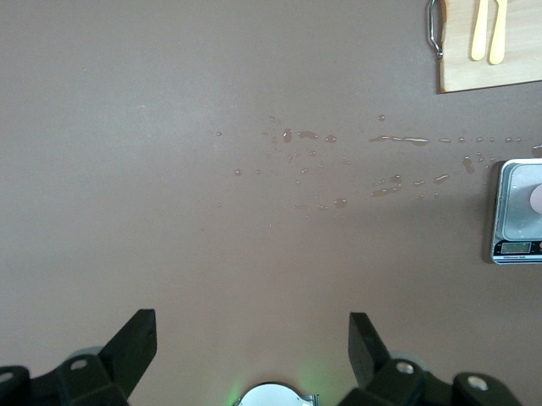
<question>need distance the spot at pixel (367, 70) to the scale near (512, 215)</question>
<answer>Approx. 0.375m</answer>
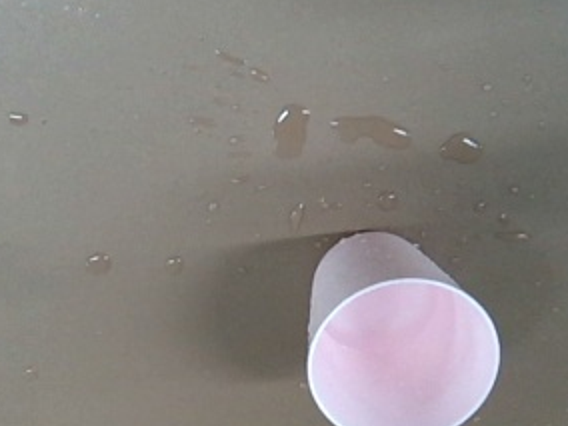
<question>need distance the pink cup near (401, 347) to the spot at pixel (69, 107)</question>
<answer>Approx. 0.196m</answer>
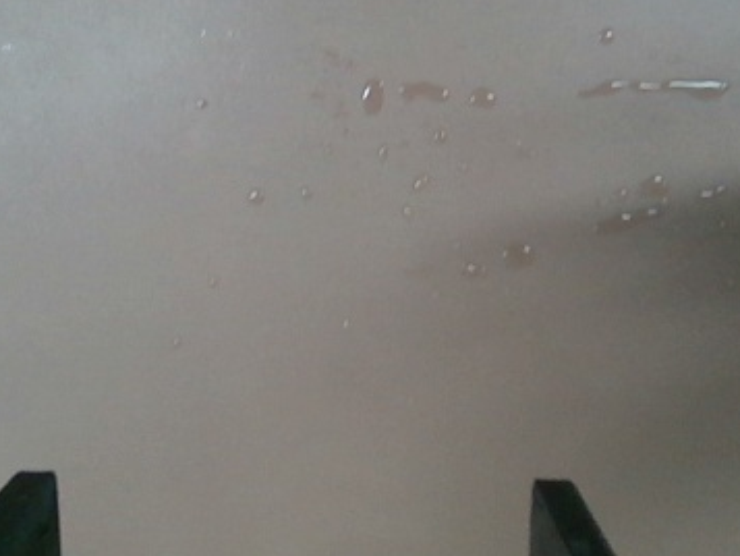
<question>need distance the spot at pixel (345, 376) to the spot at pixel (573, 515)</question>
<answer>Approx. 0.511m</answer>
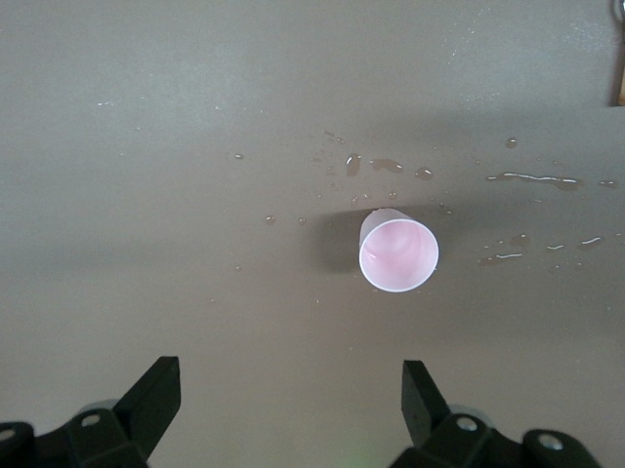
<question>need distance the cup near (397, 252) to the spot at pixel (484, 286)</question>
<answer>Approx. 0.128m</answer>
